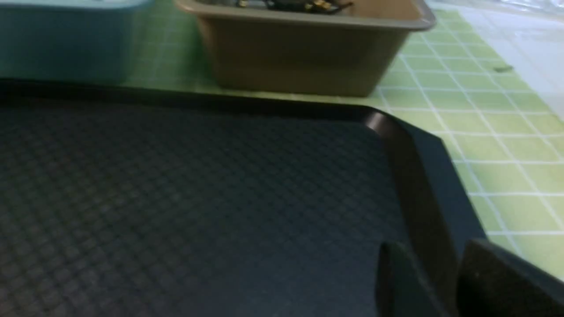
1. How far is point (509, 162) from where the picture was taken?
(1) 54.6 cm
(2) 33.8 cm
(2)
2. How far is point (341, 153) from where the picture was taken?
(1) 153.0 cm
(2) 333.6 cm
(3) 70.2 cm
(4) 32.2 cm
(4)
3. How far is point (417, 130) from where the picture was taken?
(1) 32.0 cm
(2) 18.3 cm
(1)
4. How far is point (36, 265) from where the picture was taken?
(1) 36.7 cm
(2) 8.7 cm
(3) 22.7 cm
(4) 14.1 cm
(3)
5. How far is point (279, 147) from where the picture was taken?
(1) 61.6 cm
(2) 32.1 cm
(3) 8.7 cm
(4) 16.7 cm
(2)
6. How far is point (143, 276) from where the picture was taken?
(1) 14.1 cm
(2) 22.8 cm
(2)
